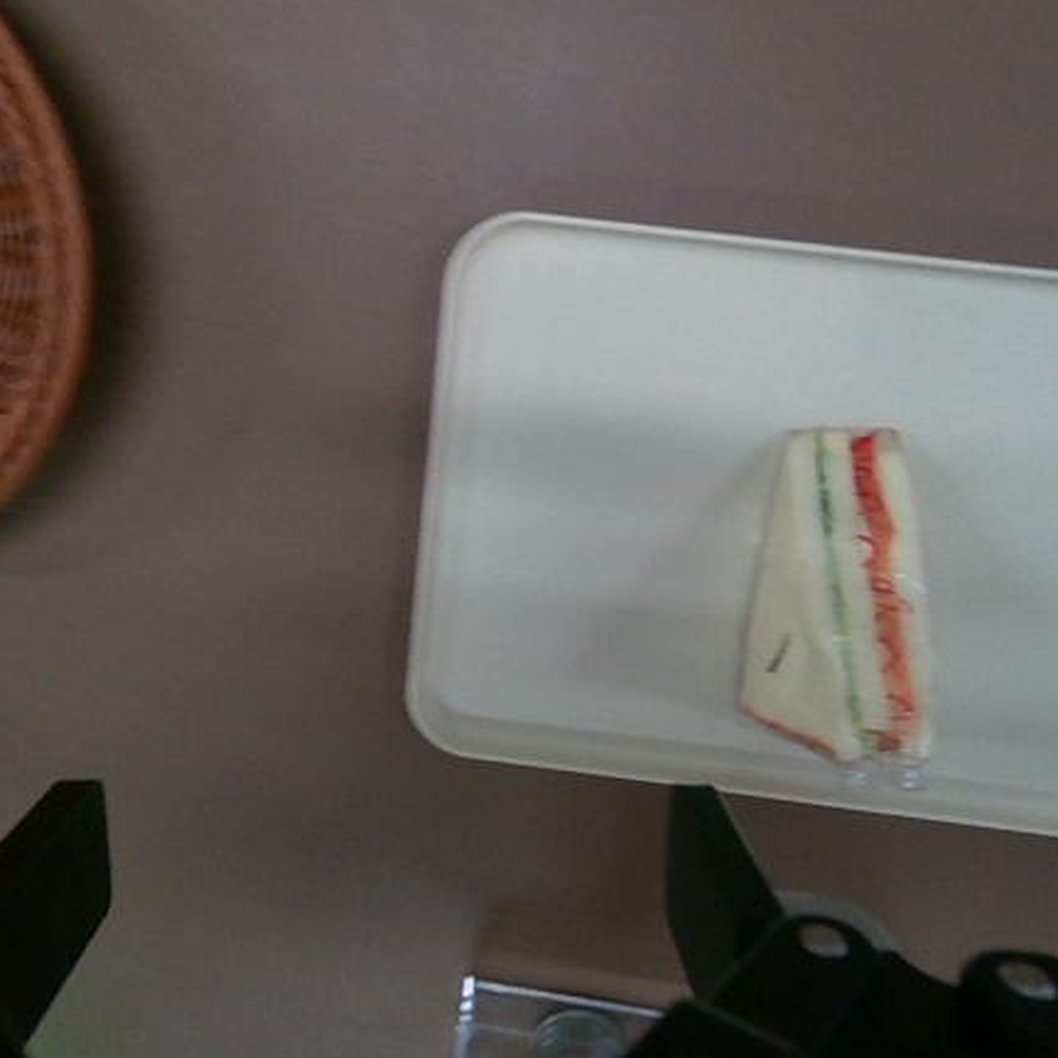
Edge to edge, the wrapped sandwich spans 7.5 cm.
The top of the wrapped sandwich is 9.9 cm above the table.
